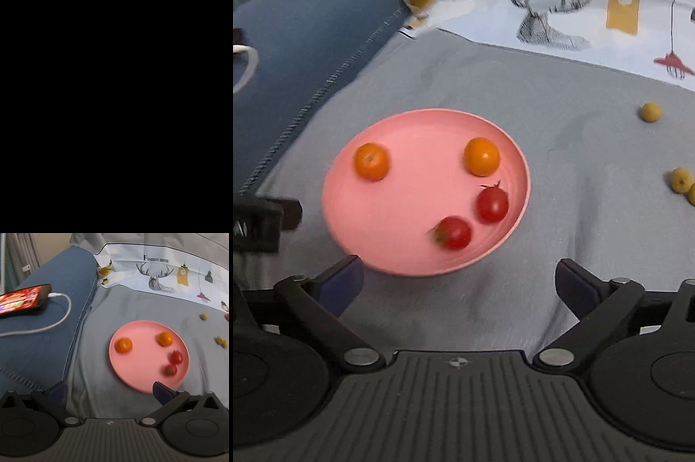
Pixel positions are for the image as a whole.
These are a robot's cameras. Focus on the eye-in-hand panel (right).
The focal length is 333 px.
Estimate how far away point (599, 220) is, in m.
0.297
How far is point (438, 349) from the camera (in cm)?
23.7
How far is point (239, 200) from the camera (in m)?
0.121
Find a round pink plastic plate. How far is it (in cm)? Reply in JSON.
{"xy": [418, 125], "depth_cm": 37.6}
